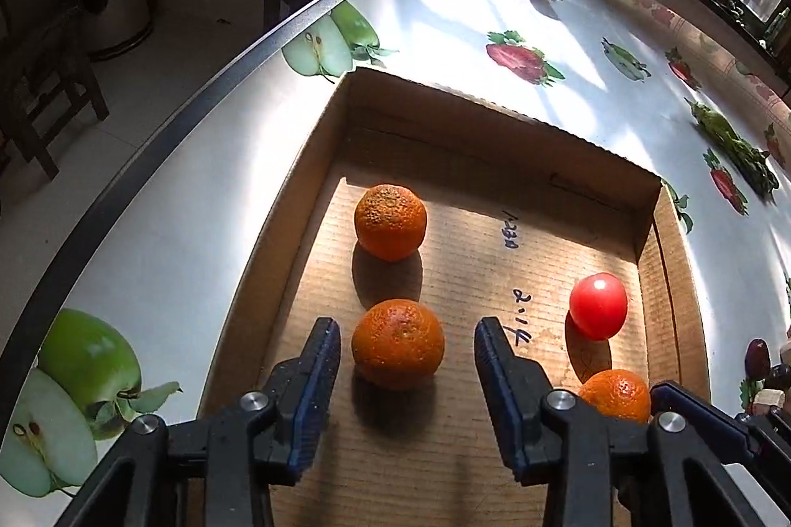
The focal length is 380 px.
Determine if the mandarin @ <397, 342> sits right or left of the red tomato @ <597, 300> in the picture. -> left
Does the mandarin measure wider than 0.05 m? -> no
In terms of the image's left and right, which way does the cardboard box @ <408, 516> go to reach the red tomato @ <597, 300>? -> right
Looking from the red tomato @ <597, 300> in the image, is the cardboard box @ <408, 516> up or down? -> down
